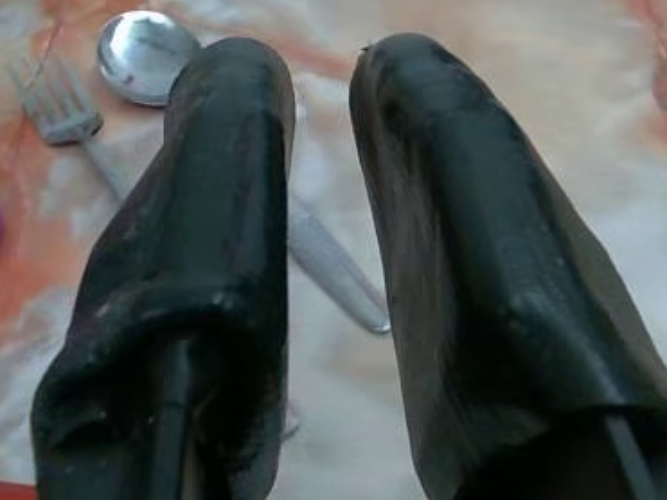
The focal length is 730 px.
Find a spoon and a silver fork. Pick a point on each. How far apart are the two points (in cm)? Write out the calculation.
Spoon: pixel (146, 49), depth ≈ 28.2 cm
Silver fork: pixel (65, 117), depth ≈ 28.5 cm
Difference in the image plane ≈ 4.2 cm
Depth difference = 28.5 − 28.2 = 0.3 cm
Total distance = √(difference in the image plane² + depth difference²) = √(4.2² + 0.3²) = 4.2 cm
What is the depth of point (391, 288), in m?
0.099
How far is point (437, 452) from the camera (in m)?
0.081
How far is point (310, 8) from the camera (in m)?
0.335
